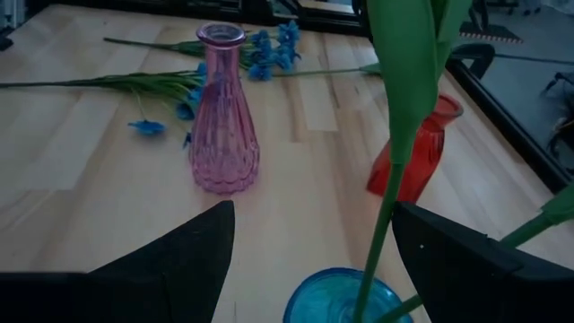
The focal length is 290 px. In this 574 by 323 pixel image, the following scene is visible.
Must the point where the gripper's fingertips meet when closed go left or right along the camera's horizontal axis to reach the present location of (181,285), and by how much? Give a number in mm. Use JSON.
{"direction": "left", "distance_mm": 35}

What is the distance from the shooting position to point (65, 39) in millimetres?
433

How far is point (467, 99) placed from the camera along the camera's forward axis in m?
0.47

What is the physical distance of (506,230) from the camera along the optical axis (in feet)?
0.97

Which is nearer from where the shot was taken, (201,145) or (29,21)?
(201,145)

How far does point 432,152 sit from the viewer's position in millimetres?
260

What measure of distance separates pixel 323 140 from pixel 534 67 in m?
3.31

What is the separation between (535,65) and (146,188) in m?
3.58

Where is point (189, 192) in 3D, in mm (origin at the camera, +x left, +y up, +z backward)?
(95, -28, -277)

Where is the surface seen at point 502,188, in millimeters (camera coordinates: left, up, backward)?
(-250, -30, -339)

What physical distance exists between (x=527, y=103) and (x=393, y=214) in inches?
109.50

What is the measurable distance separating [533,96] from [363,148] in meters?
2.71

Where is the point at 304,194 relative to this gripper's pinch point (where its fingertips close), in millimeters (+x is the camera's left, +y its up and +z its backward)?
(-4, -13, -184)

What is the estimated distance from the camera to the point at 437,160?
0.27m

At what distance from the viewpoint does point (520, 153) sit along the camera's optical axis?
0.39m

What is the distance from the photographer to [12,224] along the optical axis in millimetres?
232

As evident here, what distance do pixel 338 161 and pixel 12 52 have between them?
0.46m

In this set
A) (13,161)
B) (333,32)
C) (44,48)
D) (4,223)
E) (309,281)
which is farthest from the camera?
(333,32)

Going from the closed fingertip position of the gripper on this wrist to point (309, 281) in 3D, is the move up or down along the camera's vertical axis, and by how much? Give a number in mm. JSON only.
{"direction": "down", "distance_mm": 45}

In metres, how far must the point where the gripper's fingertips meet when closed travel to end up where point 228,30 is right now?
0.16

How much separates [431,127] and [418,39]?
0.638 ft

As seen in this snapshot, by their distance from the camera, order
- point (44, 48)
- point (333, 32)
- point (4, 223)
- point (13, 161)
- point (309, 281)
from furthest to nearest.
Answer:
1. point (333, 32)
2. point (44, 48)
3. point (13, 161)
4. point (4, 223)
5. point (309, 281)

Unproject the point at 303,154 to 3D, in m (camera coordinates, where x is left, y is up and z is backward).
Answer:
(-0.016, 0.009, -0.332)

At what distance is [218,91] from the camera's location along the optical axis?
0.23 meters

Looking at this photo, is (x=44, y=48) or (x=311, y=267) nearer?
(x=311, y=267)

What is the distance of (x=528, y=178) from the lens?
0.36m

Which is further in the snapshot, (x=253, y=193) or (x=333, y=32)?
(x=333, y=32)
